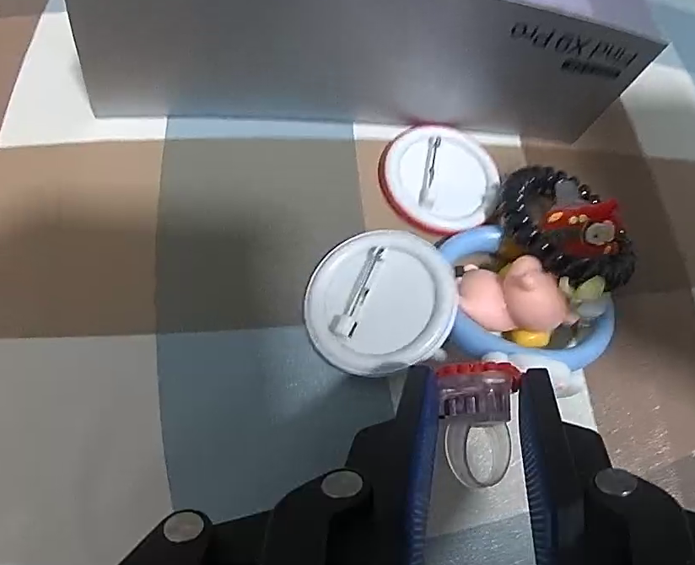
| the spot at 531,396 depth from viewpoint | 9.9cm. |
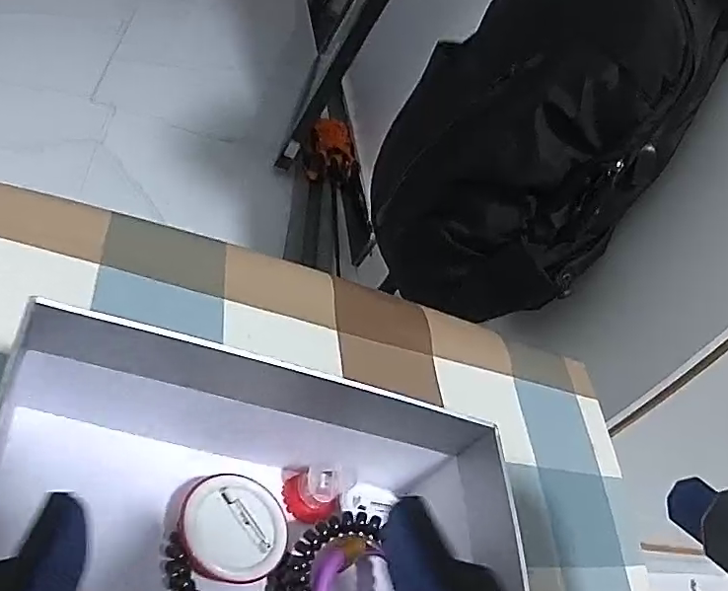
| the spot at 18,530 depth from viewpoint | 16.6cm. |
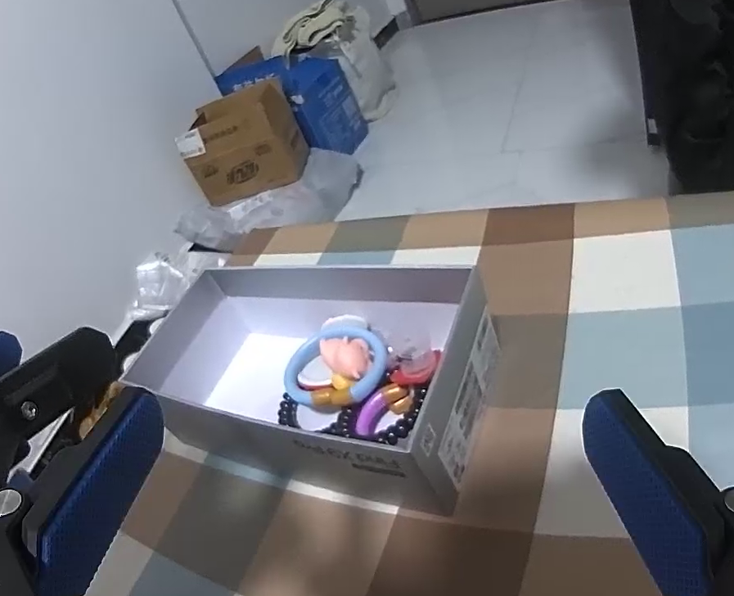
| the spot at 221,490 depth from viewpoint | 26.0cm. |
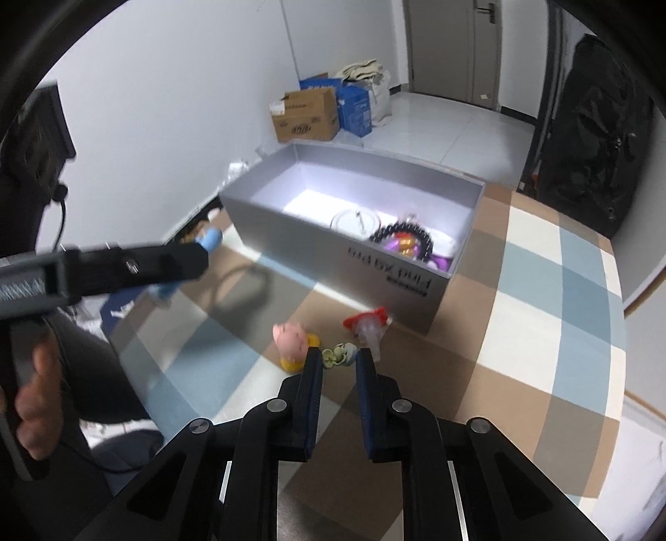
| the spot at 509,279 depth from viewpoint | 17.2cm. |
